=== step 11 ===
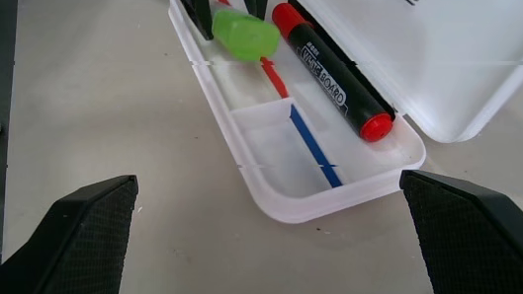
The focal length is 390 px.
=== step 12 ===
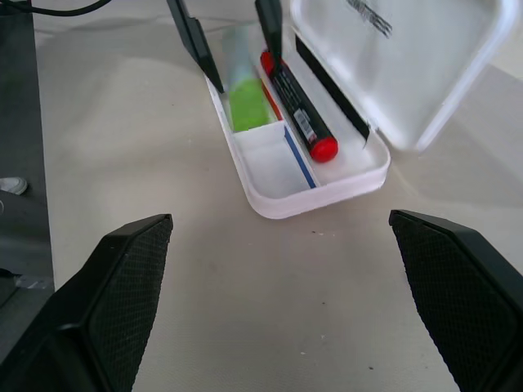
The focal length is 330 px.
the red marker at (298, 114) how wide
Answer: 1.7 centimetres
